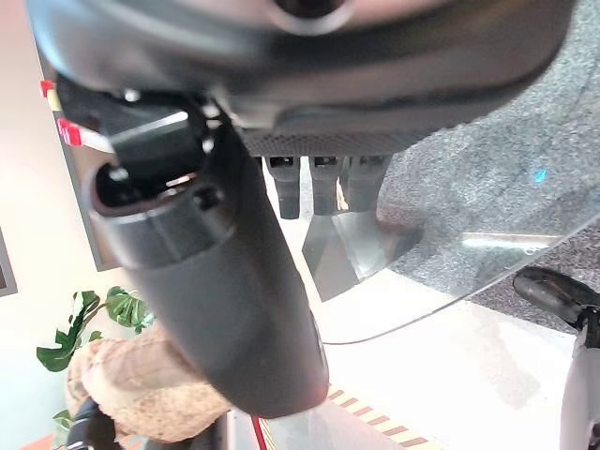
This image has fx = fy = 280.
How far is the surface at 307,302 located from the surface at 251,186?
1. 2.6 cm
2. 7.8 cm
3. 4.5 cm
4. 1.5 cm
3
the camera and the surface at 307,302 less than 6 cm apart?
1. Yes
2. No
2
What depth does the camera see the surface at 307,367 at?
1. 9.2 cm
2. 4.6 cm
1
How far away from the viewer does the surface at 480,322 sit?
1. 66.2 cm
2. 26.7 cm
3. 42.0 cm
1
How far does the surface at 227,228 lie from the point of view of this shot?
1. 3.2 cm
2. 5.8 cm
2
